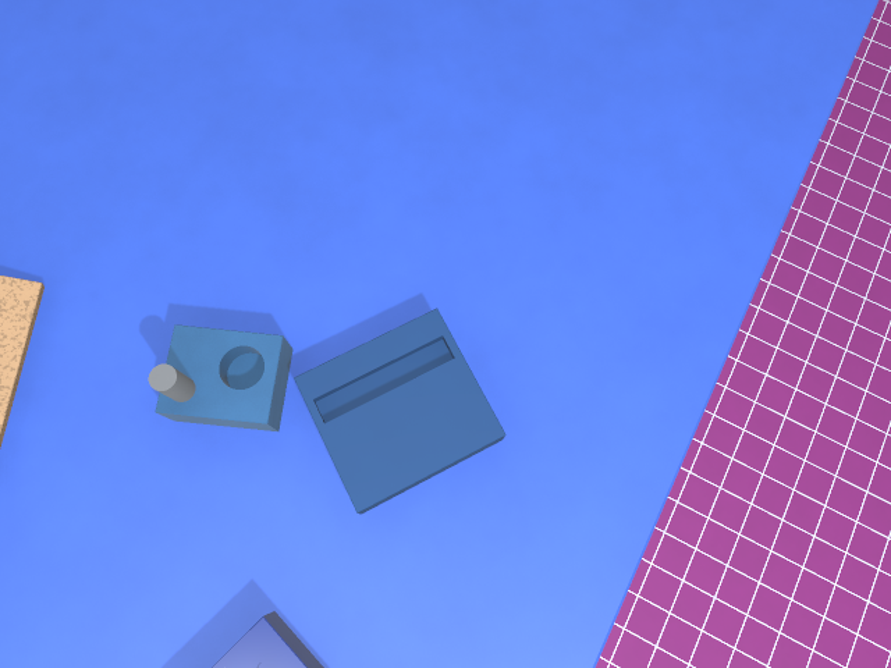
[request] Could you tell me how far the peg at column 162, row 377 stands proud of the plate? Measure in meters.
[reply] 0.03 m.
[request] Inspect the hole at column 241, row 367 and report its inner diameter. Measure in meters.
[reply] 0.03 m.
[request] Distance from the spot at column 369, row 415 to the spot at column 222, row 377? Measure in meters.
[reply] 0.09 m.
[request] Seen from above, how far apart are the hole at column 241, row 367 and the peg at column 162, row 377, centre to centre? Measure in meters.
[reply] 0.04 m.
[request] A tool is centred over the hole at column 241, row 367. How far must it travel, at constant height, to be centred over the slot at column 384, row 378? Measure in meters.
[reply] 0.09 m.
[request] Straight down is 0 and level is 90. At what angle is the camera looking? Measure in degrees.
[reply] 17°.
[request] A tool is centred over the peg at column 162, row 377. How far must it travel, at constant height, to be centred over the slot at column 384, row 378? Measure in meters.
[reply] 0.12 m.
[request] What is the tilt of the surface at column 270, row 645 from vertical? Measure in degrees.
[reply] 90°.
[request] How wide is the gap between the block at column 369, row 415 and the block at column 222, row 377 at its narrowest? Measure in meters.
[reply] 0.01 m.
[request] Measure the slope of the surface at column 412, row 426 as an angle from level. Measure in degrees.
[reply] 0°.
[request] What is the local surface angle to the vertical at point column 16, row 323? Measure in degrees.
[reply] 71°.
